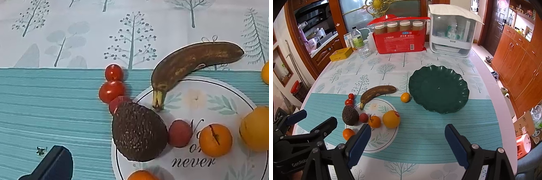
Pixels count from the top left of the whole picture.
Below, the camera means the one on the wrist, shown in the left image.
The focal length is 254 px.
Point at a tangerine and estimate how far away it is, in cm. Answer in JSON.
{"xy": [215, 139], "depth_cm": 27.2}
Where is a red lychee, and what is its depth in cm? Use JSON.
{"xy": [180, 133], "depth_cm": 28.9}
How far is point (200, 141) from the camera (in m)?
0.289
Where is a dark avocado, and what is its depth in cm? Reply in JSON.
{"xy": [138, 133], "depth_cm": 25.9}
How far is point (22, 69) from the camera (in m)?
0.379
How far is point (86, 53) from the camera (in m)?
0.393
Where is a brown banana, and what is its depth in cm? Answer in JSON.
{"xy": [195, 62], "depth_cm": 34.8}
